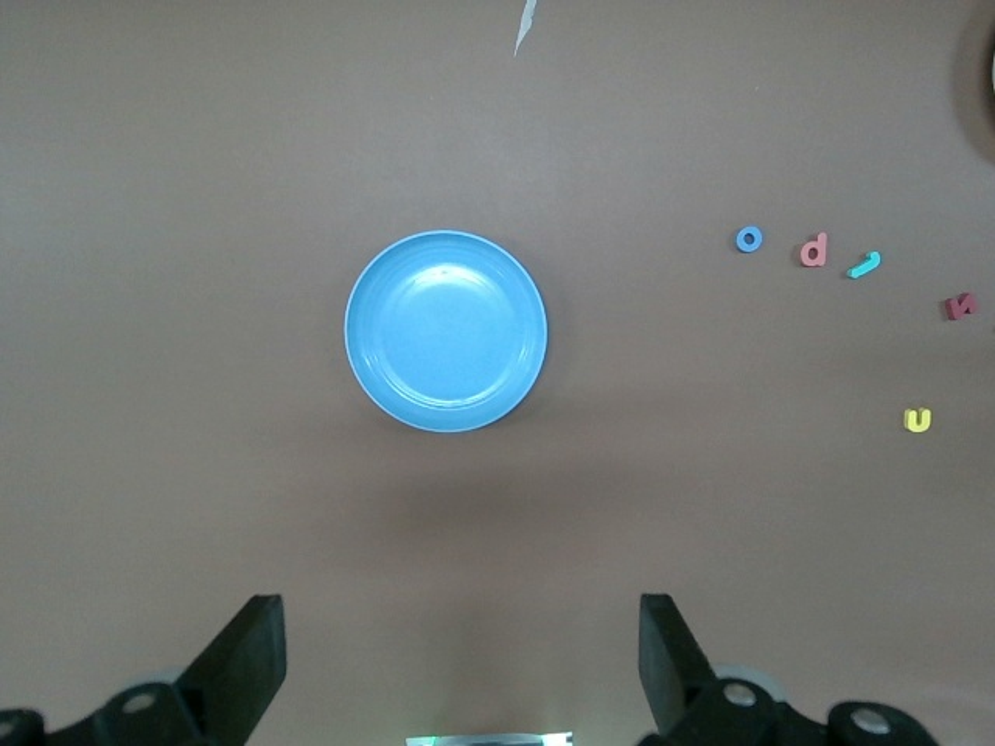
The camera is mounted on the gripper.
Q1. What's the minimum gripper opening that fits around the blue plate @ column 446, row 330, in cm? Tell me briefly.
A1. The width of the blue plate @ column 446, row 330 is 20 cm.

